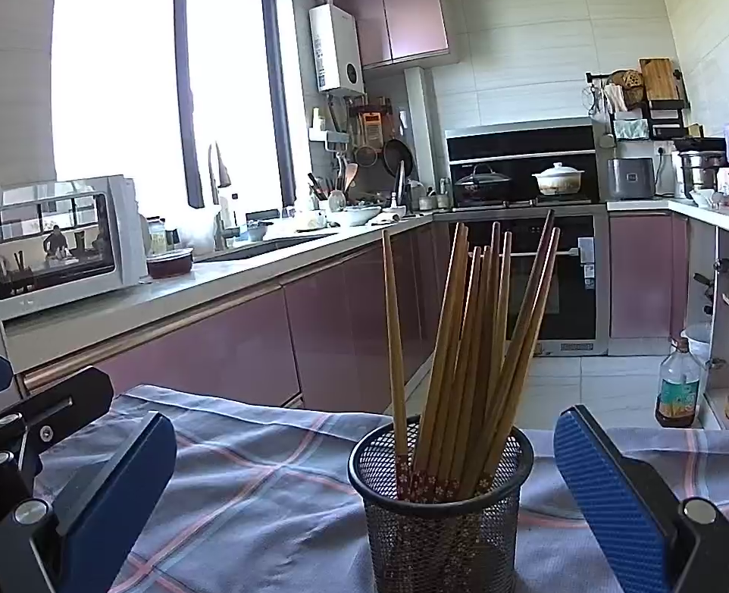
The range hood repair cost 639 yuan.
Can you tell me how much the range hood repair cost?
639 yuan
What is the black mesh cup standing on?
A grey-blue checked cloth
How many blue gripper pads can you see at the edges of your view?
Two
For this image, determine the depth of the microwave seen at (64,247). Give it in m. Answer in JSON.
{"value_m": 0.8}
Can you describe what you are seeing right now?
I see a kitchen with pinkish cabinets and a bright window, with a bunch of wooden chopsticks in a black mesh cup in front of me.
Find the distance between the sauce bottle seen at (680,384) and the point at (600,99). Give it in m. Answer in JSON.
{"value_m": 1.8}
